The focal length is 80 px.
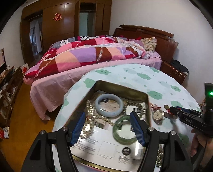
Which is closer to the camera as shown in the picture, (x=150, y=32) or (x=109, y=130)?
(x=109, y=130)

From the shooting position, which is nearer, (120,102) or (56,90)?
(120,102)

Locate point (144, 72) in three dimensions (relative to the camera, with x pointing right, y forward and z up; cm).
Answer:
(18.4, 37.7, 9.3)

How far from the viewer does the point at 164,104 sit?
23.5cm

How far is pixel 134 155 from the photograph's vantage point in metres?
0.118

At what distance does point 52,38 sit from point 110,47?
2.551 metres

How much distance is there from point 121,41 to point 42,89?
4.854 ft

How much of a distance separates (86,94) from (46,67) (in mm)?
655

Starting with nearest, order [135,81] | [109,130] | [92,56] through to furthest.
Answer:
[109,130] → [135,81] → [92,56]

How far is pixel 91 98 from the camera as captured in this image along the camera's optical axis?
8.89 inches

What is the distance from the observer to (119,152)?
0.125 m

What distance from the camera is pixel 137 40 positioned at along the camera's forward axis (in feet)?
4.234

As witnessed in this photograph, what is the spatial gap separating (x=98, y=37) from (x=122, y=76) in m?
1.925

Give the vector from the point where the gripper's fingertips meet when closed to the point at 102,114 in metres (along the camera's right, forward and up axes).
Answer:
(-0.012, 0.054, -0.021)

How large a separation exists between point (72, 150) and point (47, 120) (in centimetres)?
88.3

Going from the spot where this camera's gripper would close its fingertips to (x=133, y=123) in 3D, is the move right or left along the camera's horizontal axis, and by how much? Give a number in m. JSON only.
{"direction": "right", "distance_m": 0.034}

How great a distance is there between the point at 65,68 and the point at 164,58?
162.1 centimetres

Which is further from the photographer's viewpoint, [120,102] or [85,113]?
[120,102]

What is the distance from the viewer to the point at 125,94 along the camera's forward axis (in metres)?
0.232

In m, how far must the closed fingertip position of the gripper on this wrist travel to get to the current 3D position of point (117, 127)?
0.064

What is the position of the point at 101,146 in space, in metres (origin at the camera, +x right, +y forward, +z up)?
(-0.012, 0.132, -0.108)

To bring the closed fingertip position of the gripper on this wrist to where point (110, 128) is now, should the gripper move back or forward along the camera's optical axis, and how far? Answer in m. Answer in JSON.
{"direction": "forward", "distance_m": 0.037}

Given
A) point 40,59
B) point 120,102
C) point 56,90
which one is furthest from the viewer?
point 40,59

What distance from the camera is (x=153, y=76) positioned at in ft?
1.188

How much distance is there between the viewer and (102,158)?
4.44 inches

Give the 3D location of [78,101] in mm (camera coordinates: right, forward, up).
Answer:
(-81, 215, -30)

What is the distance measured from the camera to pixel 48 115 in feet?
2.467
